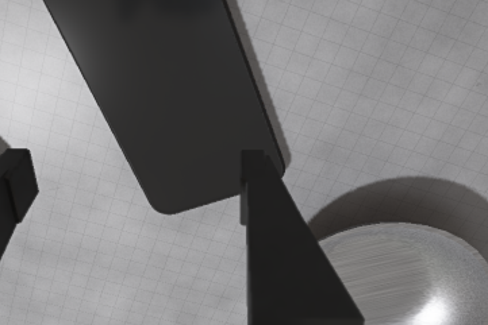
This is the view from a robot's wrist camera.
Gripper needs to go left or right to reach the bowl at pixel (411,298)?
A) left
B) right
B
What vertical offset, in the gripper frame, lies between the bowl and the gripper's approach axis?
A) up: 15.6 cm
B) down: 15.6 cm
B
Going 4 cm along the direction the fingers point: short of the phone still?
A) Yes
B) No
A
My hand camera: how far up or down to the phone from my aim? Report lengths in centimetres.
Up: 0.9 cm.
